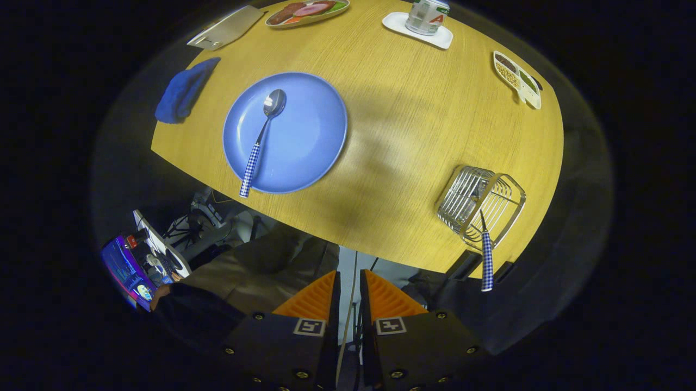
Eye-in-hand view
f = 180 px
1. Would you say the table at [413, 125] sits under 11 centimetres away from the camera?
no
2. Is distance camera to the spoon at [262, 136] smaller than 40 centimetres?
yes
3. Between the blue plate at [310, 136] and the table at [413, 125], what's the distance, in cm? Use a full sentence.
The segment joining the blue plate at [310, 136] and the table at [413, 125] has a length of 15.0 centimetres.
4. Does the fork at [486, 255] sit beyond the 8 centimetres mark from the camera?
yes
